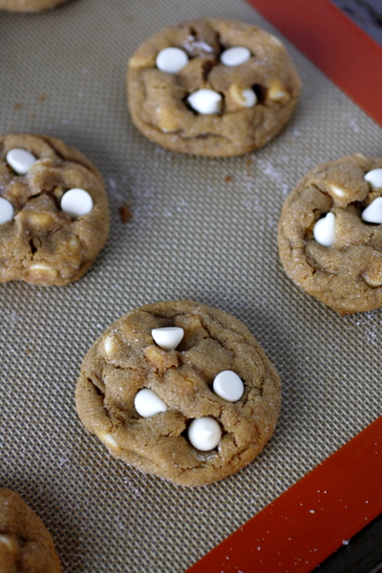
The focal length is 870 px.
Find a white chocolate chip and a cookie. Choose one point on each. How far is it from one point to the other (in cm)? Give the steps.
White chocolate chip: at (204, 434), depth: about 28.3 cm
Cookie: at (179, 392), depth: about 28.7 cm
Difference across the image: about 1.5 cm
Depth difference = 28.7 - 28.3 = 0.4 cm
Total distance = sqrt(difference across the image^2 + depth difference^2) = sqrt(1.5^2 + 0.4^2) = 1.6 cm
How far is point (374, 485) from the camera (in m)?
0.292
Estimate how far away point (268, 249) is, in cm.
33.5
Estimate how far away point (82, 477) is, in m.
0.296
